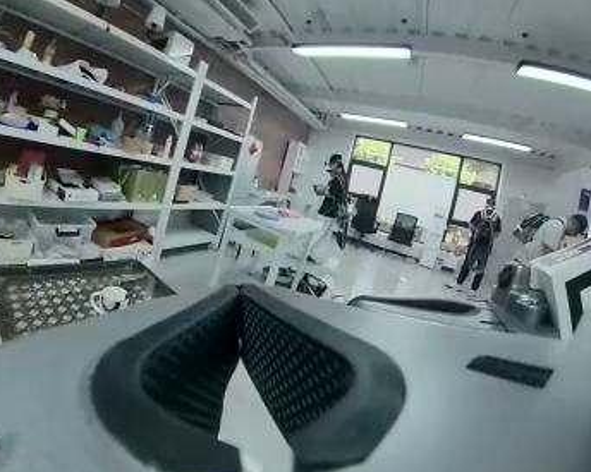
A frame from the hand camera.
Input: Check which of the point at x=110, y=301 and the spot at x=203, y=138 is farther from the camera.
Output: the spot at x=203, y=138
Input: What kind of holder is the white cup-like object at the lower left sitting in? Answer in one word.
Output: Basket
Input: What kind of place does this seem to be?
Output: It looks like a bright indoor workshop or lab with white storage shelves and fluorescent ceiling lights.
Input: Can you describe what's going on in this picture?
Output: A wide, tilted view shows a bright room with tall white shelves full of assorted items on the left and a few people standing toward the back and right. A dark gripper with textured inner faces fills the bottom centre, above a grey surface that also holds a mesh-sided basket. Large windows, dark chairs and a white table can be seen further back.
